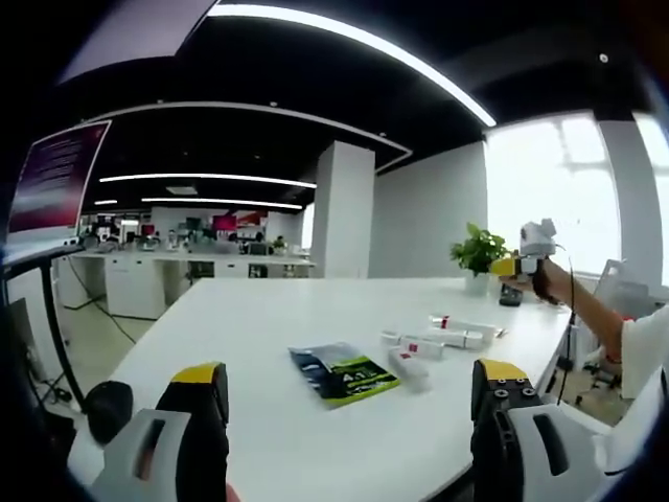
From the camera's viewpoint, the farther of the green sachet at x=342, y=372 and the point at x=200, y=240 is the point at x=200, y=240.
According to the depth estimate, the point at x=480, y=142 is 2.1 meters from the camera.
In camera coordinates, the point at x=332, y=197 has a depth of 3.0 meters.
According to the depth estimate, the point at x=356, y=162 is 3.1 meters from the camera.
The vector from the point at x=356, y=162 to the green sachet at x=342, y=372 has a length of 3.2 meters.
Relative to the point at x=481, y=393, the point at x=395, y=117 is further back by 2.3 meters.
